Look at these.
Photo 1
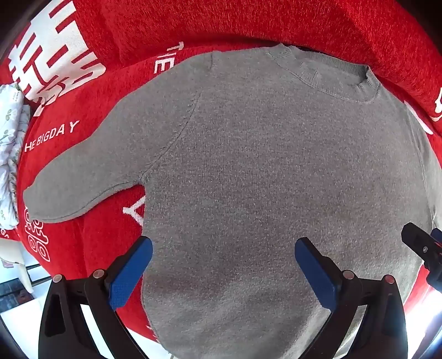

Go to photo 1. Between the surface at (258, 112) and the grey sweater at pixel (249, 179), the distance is 6 centimetres.
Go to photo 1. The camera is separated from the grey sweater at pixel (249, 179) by 12 centimetres.
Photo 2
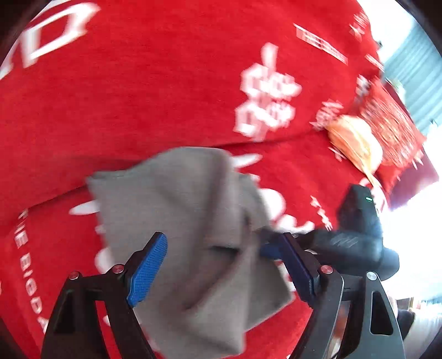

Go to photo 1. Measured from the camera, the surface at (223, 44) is 16 centimetres away.
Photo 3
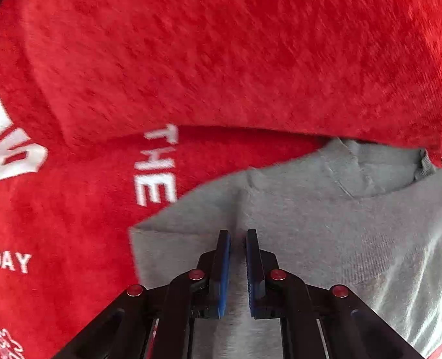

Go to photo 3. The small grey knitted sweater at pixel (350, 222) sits 14 centimetres from the camera.
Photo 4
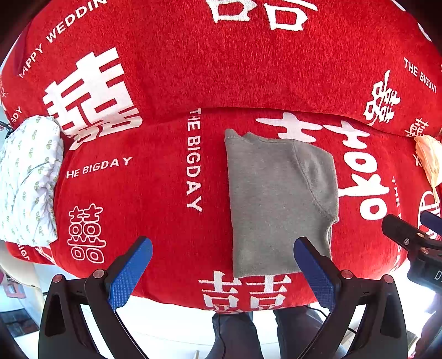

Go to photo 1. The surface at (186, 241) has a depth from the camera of 13 centimetres.
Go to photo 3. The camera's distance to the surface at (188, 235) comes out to 13 centimetres.
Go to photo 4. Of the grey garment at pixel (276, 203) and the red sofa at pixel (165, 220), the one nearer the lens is the grey garment.
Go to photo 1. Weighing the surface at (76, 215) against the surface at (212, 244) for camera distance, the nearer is the surface at (212, 244).
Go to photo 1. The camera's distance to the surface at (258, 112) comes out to 13 centimetres.
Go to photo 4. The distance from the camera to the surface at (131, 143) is 44 centimetres.
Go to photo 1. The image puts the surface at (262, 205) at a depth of 12 centimetres.
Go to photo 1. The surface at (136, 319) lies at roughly 13 centimetres from the camera.
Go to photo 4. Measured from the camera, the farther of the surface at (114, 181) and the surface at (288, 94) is the surface at (114, 181).
